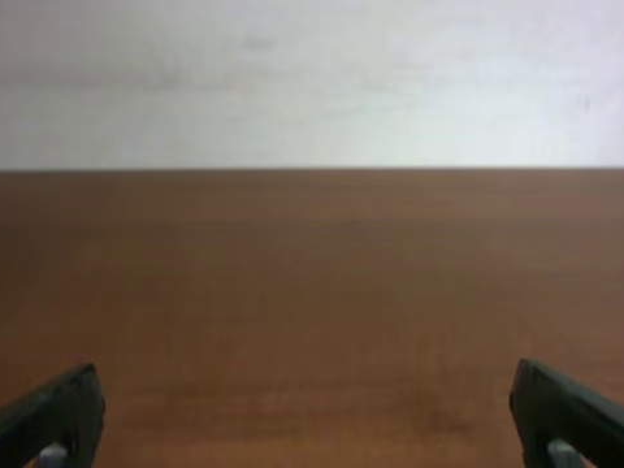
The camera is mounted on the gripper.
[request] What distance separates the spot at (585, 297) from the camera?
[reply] 38.1cm.
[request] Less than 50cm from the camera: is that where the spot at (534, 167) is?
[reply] no
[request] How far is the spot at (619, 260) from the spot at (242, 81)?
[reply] Approximately 48.6cm.
